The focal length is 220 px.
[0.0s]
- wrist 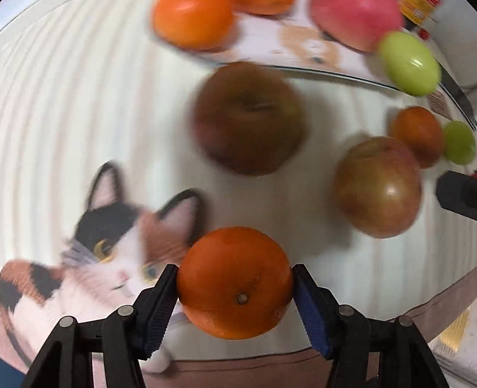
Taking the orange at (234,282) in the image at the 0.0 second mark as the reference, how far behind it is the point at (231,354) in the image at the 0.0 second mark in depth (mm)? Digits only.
38
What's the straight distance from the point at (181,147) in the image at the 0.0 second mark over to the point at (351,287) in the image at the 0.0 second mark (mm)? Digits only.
163
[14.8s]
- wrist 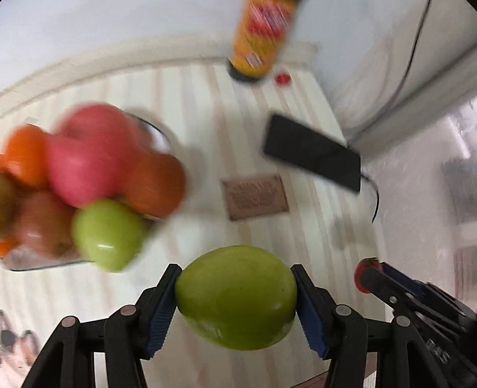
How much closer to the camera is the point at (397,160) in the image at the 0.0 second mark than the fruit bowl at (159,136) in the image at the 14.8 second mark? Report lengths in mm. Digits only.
115
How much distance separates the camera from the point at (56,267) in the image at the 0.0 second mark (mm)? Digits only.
121
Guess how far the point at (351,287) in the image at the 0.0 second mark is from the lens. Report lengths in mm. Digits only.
141
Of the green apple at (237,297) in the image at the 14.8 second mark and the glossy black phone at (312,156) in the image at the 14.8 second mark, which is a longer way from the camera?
glossy black phone
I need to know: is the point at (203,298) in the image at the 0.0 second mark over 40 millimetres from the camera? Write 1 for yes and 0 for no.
1
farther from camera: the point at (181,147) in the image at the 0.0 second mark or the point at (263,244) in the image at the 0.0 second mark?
point at (181,147) in the image at the 0.0 second mark
